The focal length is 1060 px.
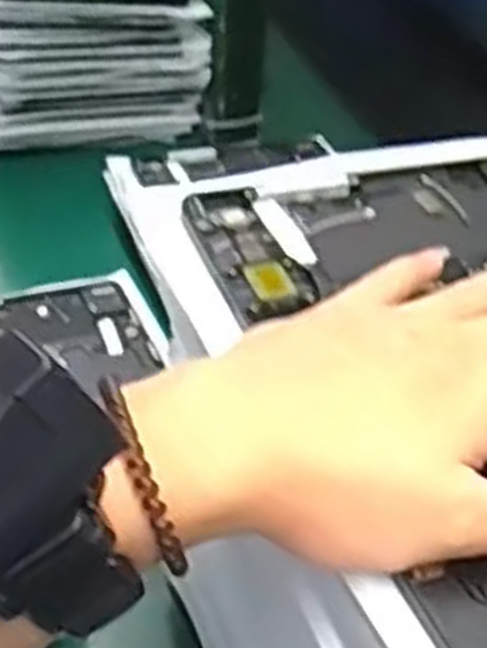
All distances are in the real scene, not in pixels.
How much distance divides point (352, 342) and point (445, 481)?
0.055 m

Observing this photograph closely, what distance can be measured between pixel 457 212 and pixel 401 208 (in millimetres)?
24

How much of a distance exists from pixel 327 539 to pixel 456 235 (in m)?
0.187

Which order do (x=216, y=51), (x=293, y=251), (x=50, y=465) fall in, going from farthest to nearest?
(x=216, y=51) > (x=293, y=251) > (x=50, y=465)

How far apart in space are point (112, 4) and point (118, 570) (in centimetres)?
77.3

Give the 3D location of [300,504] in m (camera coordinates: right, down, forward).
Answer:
(0.015, 0.048, 0.276)

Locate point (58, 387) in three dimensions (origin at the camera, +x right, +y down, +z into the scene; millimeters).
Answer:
(-41, 14, 235)

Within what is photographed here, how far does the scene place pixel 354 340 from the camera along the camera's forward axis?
31.4cm

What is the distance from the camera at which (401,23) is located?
5.438ft

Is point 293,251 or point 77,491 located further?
point 293,251

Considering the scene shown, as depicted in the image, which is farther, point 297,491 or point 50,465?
point 297,491

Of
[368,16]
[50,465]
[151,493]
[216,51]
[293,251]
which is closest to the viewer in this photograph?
[50,465]

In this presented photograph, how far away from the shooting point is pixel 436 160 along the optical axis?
0.467 meters

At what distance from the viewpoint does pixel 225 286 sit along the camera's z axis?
390mm

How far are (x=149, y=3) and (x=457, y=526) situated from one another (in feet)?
2.563

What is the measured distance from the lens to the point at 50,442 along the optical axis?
23.7cm

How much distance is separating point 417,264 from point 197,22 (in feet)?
2.155

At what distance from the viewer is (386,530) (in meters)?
0.277

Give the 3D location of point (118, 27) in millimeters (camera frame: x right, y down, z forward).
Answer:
(-109, -258, 971)

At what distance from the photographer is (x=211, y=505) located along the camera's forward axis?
0.271 metres

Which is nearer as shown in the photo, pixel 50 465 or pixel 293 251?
pixel 50 465

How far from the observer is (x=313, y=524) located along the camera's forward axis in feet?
0.911

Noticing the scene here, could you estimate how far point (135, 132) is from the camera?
1.015 metres
